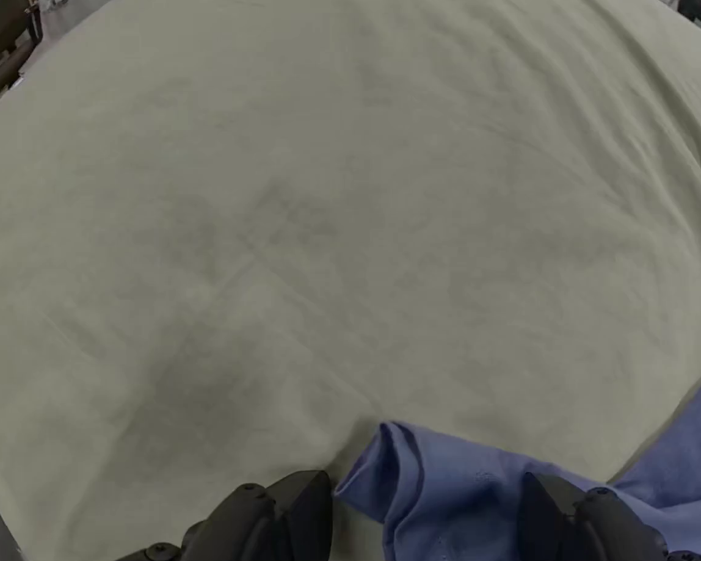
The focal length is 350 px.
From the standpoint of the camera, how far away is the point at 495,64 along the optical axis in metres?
0.180

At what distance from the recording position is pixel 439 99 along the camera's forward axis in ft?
0.537

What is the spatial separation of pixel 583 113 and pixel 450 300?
0.502 feet

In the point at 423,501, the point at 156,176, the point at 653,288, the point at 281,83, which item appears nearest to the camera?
the point at 423,501

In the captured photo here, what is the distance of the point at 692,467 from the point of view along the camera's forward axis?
0.077 meters

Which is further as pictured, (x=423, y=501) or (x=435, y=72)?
(x=435, y=72)

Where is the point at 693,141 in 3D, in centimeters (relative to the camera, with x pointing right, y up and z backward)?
(24.0, 11.8, -15.5)

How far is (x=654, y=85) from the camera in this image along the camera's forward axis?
0.185m

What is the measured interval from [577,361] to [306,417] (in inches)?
3.83

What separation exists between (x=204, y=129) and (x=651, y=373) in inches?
9.42

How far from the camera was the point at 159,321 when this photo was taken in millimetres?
124

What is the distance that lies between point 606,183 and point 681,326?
0.262ft

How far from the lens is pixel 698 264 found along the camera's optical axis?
4.51 inches

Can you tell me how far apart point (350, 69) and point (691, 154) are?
9.19 inches

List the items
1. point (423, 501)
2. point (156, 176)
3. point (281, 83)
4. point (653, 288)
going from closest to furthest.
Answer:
point (423, 501) → point (653, 288) → point (156, 176) → point (281, 83)

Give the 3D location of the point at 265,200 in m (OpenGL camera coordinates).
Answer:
(-0.036, 0.033, -0.142)

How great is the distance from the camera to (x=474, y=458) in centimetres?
9.5

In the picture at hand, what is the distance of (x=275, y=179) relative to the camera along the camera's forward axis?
0.481ft

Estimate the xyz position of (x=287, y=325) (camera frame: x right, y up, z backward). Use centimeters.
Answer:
(-2.2, -1.5, -11.8)

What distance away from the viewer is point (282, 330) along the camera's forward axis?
0.118 m

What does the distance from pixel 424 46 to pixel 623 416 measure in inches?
9.11

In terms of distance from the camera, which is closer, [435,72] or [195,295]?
[195,295]

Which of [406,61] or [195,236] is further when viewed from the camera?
[406,61]
